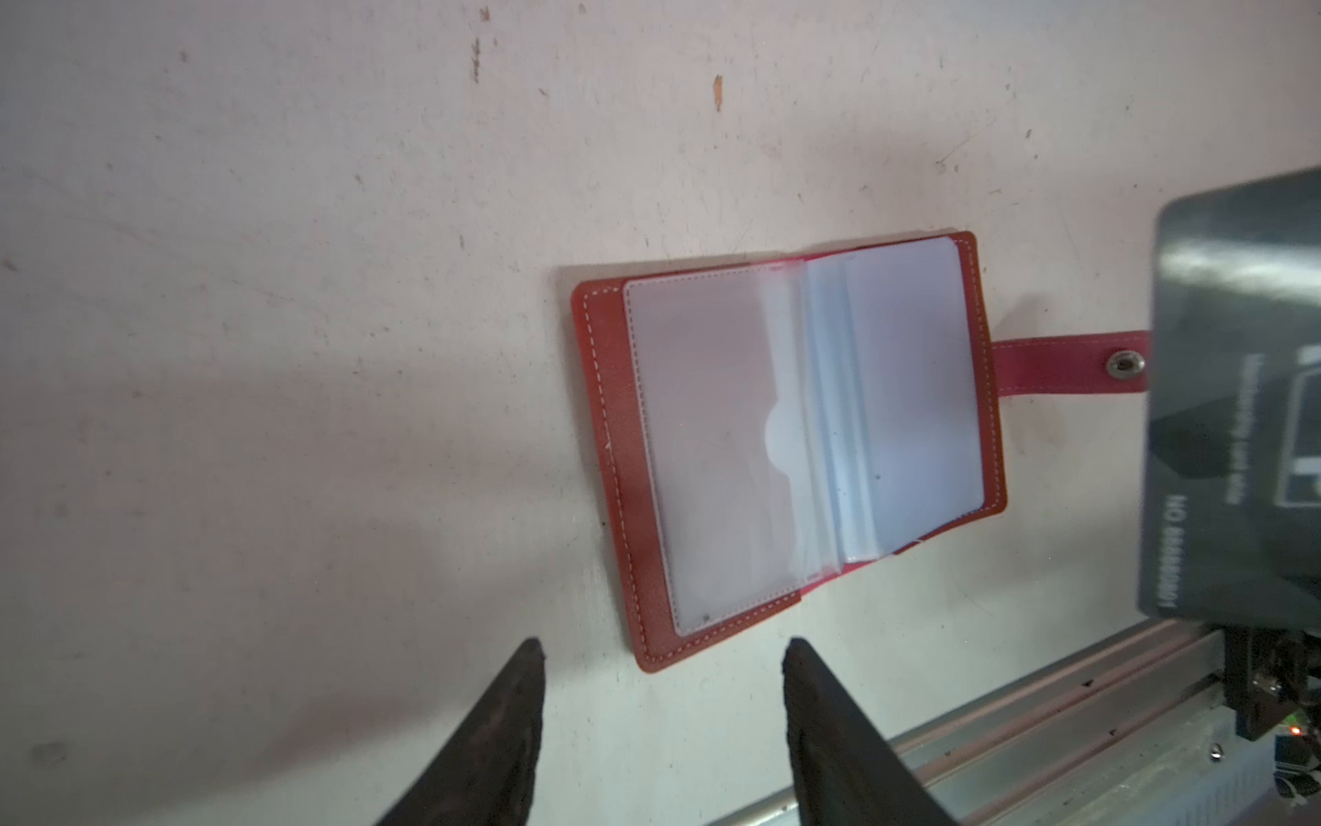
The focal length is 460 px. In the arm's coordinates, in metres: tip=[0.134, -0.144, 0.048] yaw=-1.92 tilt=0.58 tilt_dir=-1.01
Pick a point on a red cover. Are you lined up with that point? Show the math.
Red cover: pixel (598, 297)
Spot straight below the gripper: (607, 595)
Gap right in the image ≈ -0.006 m
Gap up in the image ≈ 0.077 m
Image right, in the arm's axes = (cos(yaw), sin(yaw)) = (cos(-1.92), sin(-1.92)) = (-0.342, -0.940)
Image up, in the arm's axes = (-sin(yaw), cos(yaw)) = (0.940, -0.342)
Move = gap right · image right + gap up · image up = -0.006 · (-0.342, -0.940) + 0.077 · (0.940, -0.342) = (0.074, -0.021) m
New position = tip + move = (0.134, -0.144) + (0.074, -0.021) = (0.208, -0.165) m
Distance to move = √(0.074² + (-0.021)²) = 0.077 m
Lined up (within 0.02 m)? 0.077 ≥ 0.02, so no
